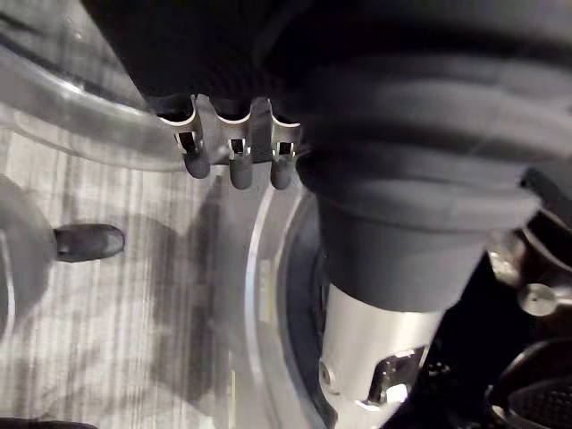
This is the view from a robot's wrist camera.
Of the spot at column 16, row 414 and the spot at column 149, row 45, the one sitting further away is the spot at column 16, row 414.
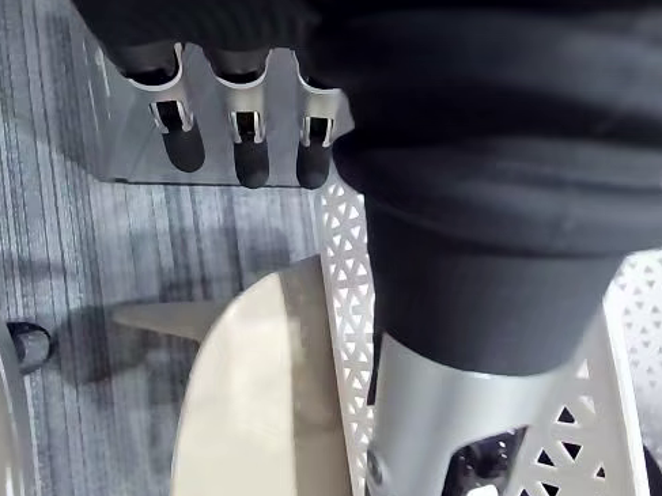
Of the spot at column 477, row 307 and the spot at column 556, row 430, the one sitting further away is the spot at column 556, row 430.
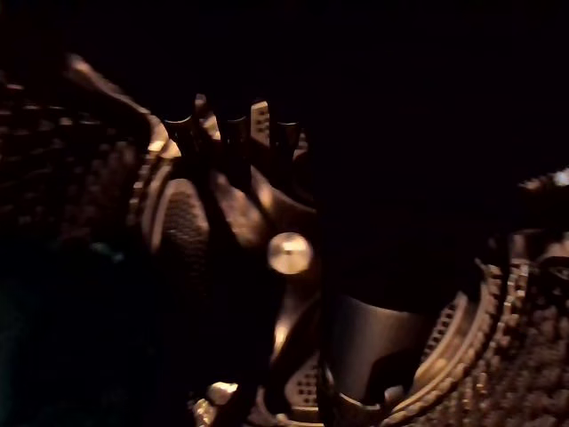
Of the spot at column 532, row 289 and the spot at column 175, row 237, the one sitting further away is the spot at column 175, row 237.
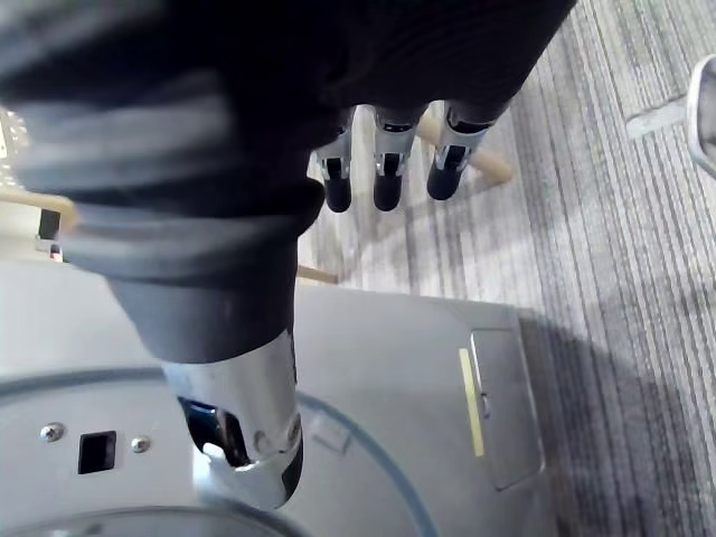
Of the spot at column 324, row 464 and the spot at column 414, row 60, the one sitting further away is the spot at column 324, row 464.
